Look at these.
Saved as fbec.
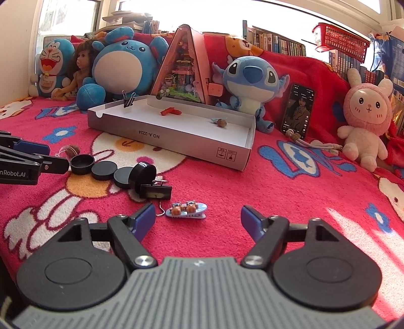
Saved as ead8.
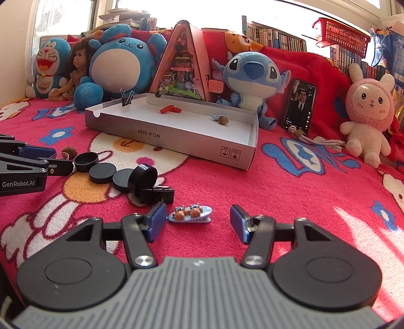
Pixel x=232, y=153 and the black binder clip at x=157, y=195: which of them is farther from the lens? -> pixel x=232, y=153
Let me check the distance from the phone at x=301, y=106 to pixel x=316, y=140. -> 10.5 cm
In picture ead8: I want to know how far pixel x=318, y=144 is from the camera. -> 38.7 cm
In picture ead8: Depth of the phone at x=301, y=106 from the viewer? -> 45.9 cm
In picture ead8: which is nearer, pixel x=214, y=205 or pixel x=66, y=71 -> pixel x=214, y=205
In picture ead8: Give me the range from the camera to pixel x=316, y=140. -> 43.3 cm
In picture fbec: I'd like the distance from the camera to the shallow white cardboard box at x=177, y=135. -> 26.6 cm
